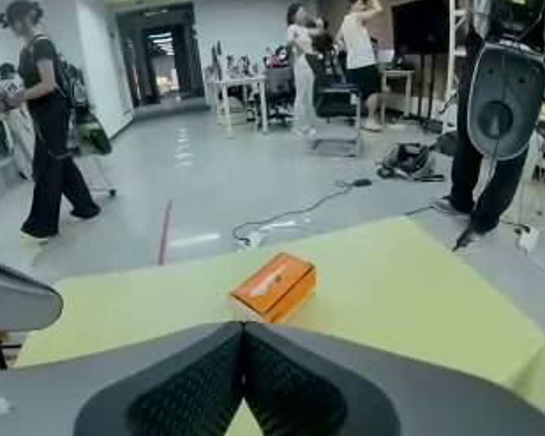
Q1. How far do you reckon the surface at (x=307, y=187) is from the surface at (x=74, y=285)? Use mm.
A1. 1607

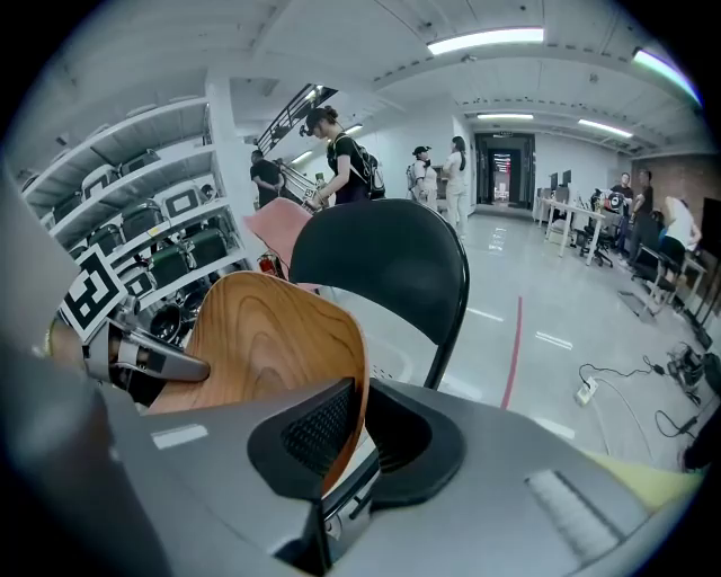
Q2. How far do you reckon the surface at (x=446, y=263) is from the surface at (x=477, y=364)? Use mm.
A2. 854

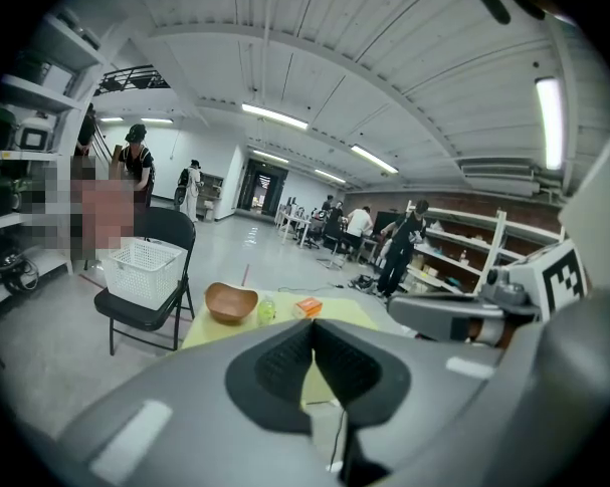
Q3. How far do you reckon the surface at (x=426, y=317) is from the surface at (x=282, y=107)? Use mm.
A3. 3585

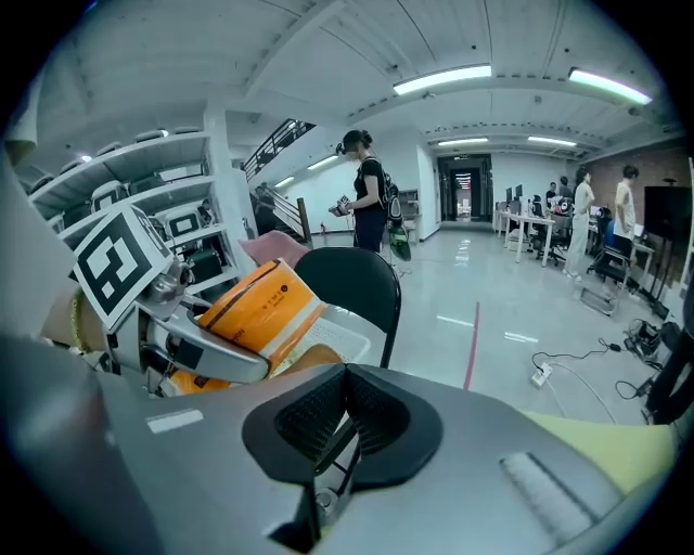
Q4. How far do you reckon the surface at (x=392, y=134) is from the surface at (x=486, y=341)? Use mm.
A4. 4467

